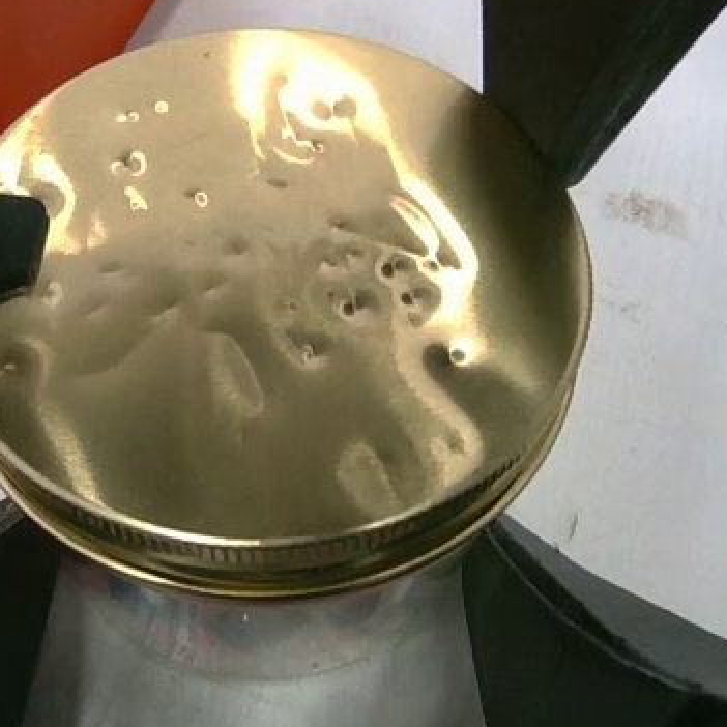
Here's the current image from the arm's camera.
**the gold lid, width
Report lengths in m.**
0.062 metres

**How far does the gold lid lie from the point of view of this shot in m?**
0.092 metres

